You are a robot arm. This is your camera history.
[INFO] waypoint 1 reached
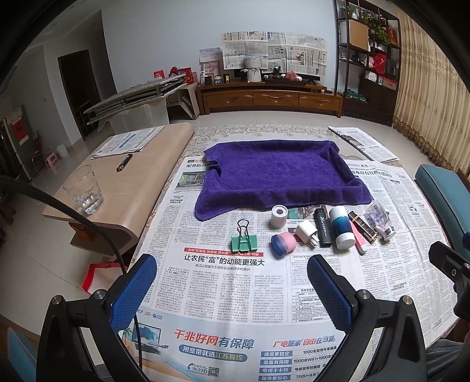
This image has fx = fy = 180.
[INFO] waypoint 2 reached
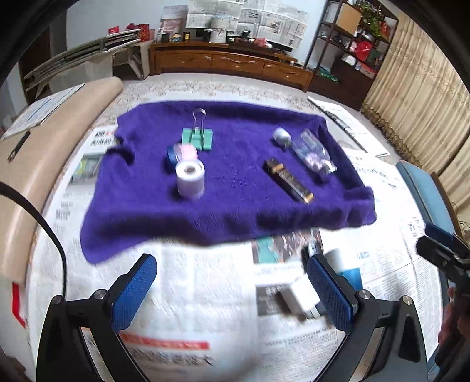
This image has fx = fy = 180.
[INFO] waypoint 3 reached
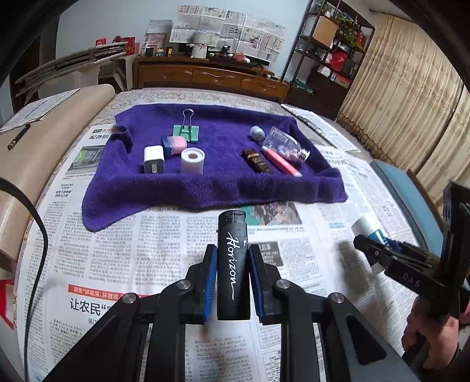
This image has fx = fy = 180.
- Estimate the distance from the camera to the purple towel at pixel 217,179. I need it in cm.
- 18.5 cm
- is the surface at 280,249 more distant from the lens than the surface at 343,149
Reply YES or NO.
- NO
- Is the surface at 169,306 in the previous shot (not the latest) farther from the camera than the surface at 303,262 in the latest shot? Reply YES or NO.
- NO
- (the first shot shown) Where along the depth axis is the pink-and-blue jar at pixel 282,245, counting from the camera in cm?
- 26.8 cm
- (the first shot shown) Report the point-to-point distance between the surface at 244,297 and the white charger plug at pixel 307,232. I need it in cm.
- 14.1 cm
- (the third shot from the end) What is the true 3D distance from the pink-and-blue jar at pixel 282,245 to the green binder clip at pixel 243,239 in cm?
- 6.3 cm
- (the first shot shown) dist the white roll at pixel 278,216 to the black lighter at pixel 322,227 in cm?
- 8.5 cm
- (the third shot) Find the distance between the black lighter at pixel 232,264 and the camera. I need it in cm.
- 10.9 cm
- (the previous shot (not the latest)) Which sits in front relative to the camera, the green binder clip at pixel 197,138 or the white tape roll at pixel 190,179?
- the white tape roll
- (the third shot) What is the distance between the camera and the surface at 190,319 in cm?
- 6.3 cm
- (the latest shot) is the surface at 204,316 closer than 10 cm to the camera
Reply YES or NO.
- YES
